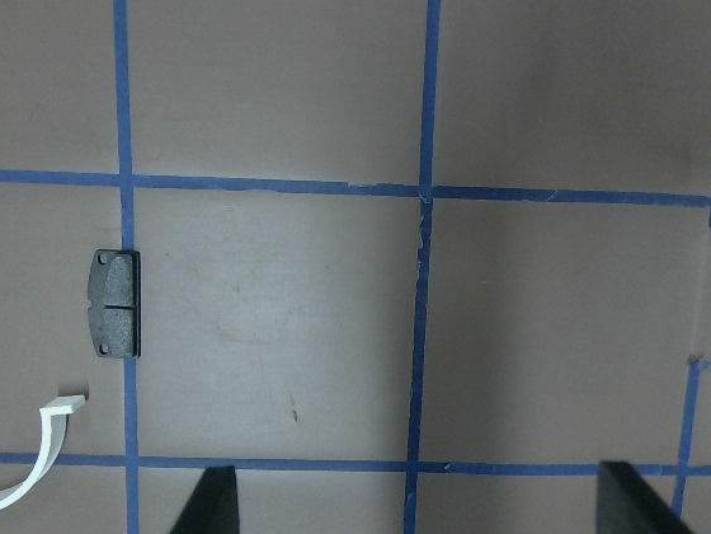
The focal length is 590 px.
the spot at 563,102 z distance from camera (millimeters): 465
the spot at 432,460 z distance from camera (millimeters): 512
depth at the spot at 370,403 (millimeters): 503
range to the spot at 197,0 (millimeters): 449
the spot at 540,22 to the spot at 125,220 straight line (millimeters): 363
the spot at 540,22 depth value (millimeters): 455
